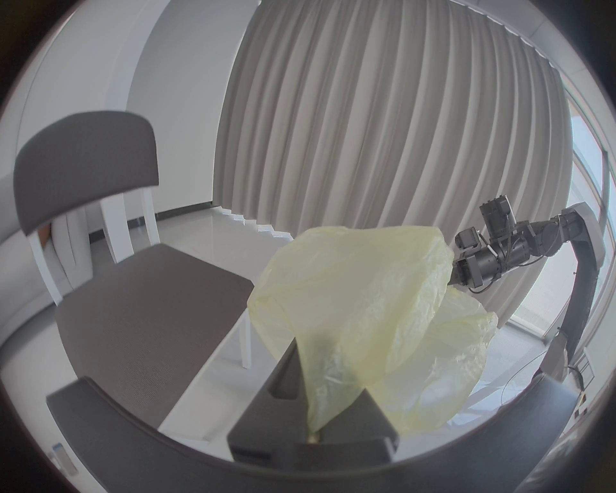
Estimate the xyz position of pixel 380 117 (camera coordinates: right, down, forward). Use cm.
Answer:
(51.4, -90.7, 91.5)

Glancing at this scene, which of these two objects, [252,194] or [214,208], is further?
[214,208]

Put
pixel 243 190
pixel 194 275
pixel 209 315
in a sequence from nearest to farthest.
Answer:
pixel 209 315 → pixel 194 275 → pixel 243 190

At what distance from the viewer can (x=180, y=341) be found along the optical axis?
0.234m

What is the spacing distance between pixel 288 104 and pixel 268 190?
817 mm

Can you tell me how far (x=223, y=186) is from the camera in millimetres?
1728

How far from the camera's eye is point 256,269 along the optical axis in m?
1.205

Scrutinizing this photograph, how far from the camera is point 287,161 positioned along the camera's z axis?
4.313ft

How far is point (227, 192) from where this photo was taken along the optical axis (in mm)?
1735

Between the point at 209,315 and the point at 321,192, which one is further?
the point at 321,192

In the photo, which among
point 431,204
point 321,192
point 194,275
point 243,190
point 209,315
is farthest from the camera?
point 243,190

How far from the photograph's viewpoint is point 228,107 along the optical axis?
53.85 inches

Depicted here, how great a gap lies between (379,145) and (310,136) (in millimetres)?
558

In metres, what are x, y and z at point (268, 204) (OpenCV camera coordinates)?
(-0.377, -0.418, 1.575)

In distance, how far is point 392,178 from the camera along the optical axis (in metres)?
1.033

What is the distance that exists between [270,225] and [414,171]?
1356 mm

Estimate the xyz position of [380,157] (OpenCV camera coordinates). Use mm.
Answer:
(531, -653, 1053)

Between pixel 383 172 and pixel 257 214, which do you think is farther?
pixel 257 214

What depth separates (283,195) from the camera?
1449 mm

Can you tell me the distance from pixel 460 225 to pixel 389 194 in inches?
23.10

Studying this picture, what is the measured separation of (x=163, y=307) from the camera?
0.927 ft

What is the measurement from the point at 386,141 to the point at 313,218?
0.854 m

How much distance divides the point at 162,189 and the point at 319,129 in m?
1.530
